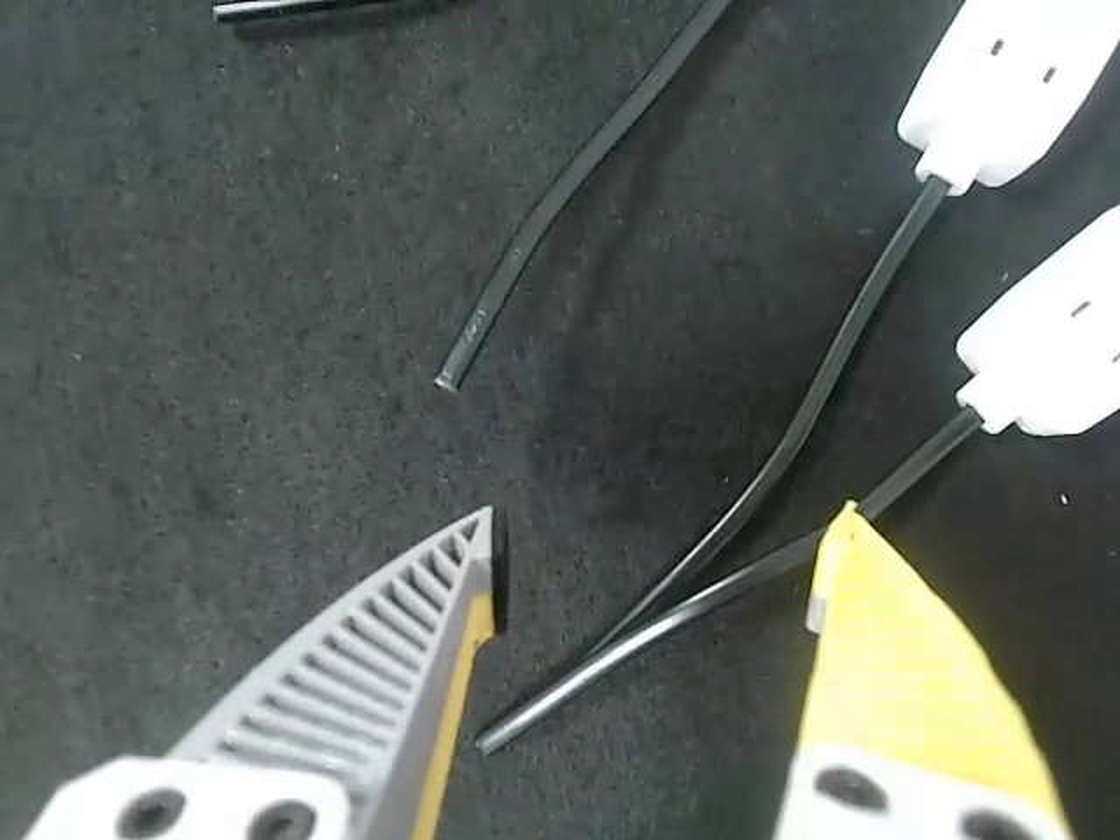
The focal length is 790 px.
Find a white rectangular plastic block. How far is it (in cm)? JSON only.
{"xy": [1017, 65], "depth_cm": 16.3}
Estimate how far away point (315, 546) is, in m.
0.179
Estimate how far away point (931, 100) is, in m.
0.168
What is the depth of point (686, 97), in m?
0.185
